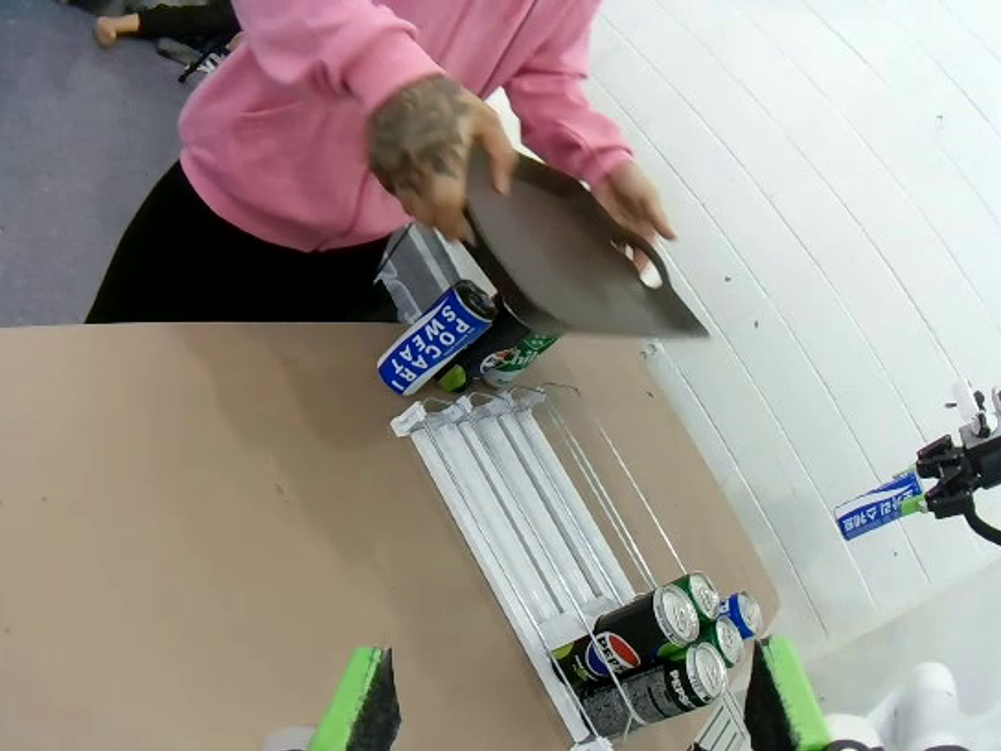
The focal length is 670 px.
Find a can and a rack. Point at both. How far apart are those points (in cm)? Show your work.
Can: pixel (460, 317), depth ≈ 61.9 cm
Rack: pixel (545, 501), depth ≈ 74.4 cm
Offset across the image ≈ 20.4 cm
Depth offset = 74.4 - 61.9 = 12.5 cm
Straight-line distance = sqrt(offset across the image^2 + depth offset^2) = sqrt(20.4^2 + 12.5^2) = 23.9 cm
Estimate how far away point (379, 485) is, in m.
0.593
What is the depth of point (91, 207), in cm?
157.4
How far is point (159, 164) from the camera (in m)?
1.827
